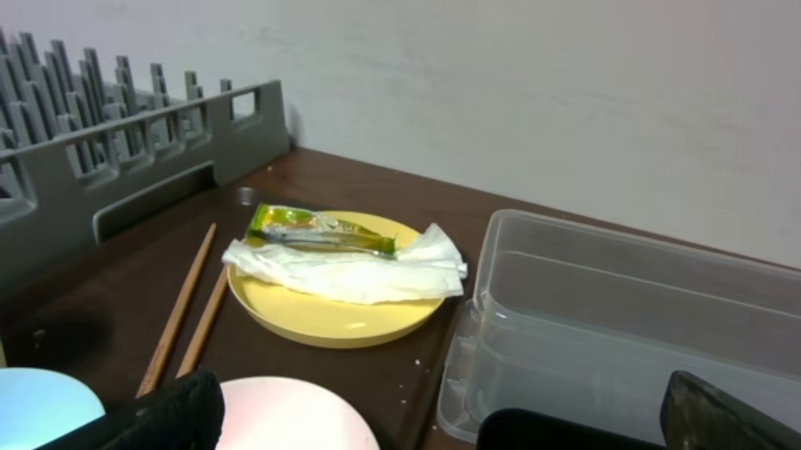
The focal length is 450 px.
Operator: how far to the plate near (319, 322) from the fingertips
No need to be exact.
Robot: I estimate 0.27 m.
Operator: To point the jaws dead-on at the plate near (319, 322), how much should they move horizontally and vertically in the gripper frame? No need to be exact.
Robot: It's 0.09 m left and 0.13 m down in the gripper's frame.
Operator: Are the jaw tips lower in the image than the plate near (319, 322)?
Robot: Yes.
